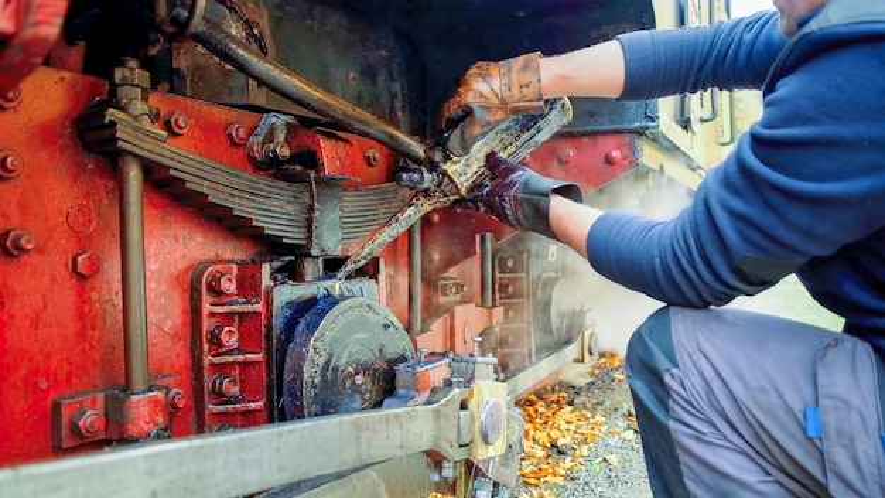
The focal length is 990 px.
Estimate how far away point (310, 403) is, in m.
1.878
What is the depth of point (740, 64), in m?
1.848
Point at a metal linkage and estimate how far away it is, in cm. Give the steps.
Position in the image: (462, 173)
Opposite edges: (338, 272), (567, 99)
Apparent size = √((567 - 338)² + (272 - 99)²) = 287 px
True size ≈ 63.4 cm
Depth = focal length × true size / apparent size = 990 × 63.4 / 287 = 218.7 cm
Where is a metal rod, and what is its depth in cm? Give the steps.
Position in the image: (301, 89)
Opposite edges: (177, 19), (423, 157)
Apparent size = √((423 - 177)² + (157 - 19)²) = 282 px
True size ≈ 53.6 cm
Depth = focal length × true size / apparent size = 990 × 53.6 / 282 = 188.2 cm
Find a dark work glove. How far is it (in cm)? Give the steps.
Position in the image: (519, 195)
Opposite edges: (458, 203), (583, 201)
Apparent size = √((583 - 458)² + (203 - 201)²) = 125 px
True size ≈ 24.6 cm
Depth = focal length × true size / apparent size = 990 × 24.6 / 125 = 194.8 cm
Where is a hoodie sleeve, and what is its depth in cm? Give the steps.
Position in the image: (701, 57)
Opposite edges: (626, 71), (786, 41)
Apparent size = √((786 - 626)² + (71 - 41)²) = 163 px
True size ≈ 31.1 cm
Depth = focal length × true size / apparent size = 990 × 31.1 / 163 = 188.9 cm
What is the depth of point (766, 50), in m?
1.807
